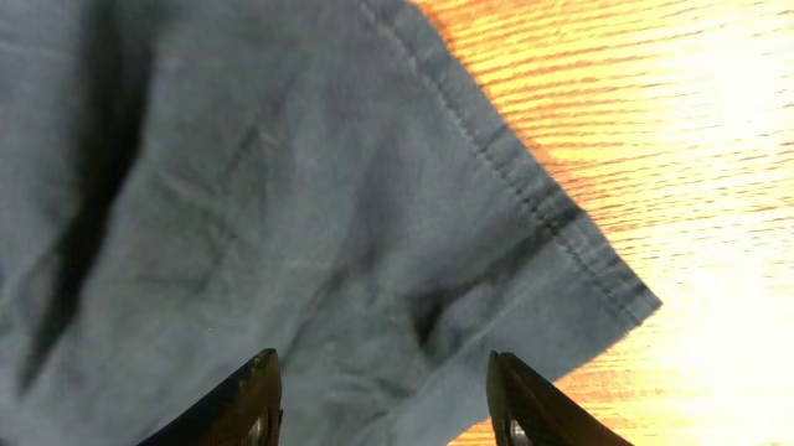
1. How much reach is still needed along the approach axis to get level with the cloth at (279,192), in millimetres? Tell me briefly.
Along the gripper's pointing direction, the cloth at (279,192) lies ahead of the fingertips by 55mm.
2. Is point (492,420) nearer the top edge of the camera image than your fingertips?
No.
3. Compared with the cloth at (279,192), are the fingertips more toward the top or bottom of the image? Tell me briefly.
The fingertips are nearer the bottom of the image than the cloth at (279,192).
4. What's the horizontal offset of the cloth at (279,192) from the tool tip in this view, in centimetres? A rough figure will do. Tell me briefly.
The side-to-side move that centers the gripper on the cloth at (279,192) is 4cm left.
